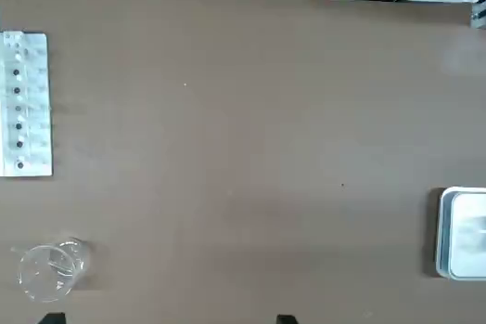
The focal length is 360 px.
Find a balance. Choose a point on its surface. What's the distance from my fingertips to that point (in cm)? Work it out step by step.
Where the fingertips would meet: pixel (173, 320), depth ≈ 15.6 cm
Balance: pixel (461, 233), depth ≈ 56.4 cm
Forward = object depth − fingertip depth = 56.4 − 15.6 = 40.8 cm
Right of the fingertips ≈ 43.3 cm
Down from the fingertips ≈ -0.4 cm
Straight-line distance = √(forward² + right² + down²) = √(40.8² + 43.3² + (-0.4)²) = 59.5 cm
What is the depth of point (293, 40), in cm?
57.6
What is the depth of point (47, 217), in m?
0.578
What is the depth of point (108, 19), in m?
0.565
